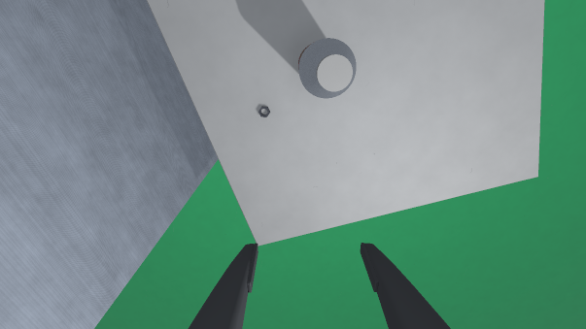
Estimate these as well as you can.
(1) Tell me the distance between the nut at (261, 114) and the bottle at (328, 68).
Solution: around 8.5 inches
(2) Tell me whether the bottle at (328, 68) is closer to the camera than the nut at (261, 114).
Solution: yes
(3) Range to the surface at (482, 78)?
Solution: around 15.9 inches
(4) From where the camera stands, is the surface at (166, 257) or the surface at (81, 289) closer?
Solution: the surface at (81, 289)
